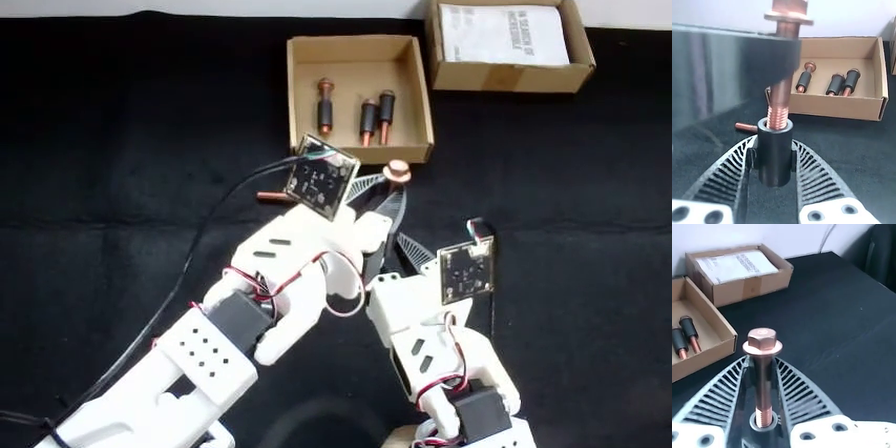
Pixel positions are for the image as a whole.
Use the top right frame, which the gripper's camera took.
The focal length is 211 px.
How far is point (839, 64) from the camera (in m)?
0.378
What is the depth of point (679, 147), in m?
0.303
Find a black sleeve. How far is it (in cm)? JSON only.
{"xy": [775, 151], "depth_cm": 11.4}
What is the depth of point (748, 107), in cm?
34.3
